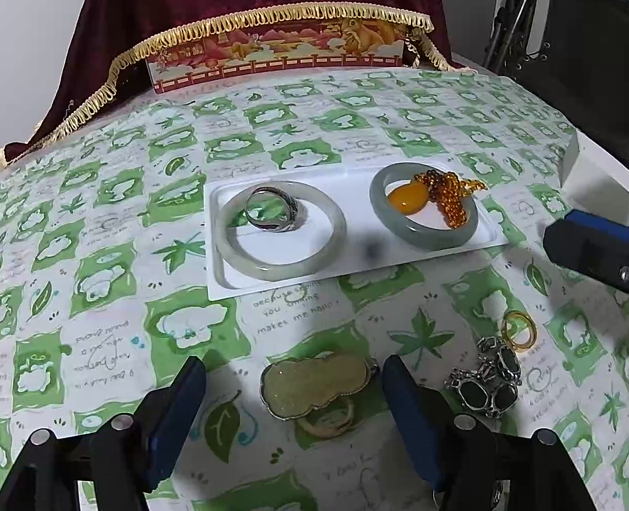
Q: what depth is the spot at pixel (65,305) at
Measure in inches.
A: 5 inches
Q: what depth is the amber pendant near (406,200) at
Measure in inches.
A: 7 inches
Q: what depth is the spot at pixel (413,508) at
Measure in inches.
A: 3 inches
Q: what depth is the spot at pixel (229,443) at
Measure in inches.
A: 4 inches
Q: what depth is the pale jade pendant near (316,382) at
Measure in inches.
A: 5 inches
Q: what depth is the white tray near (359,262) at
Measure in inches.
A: 6 inches
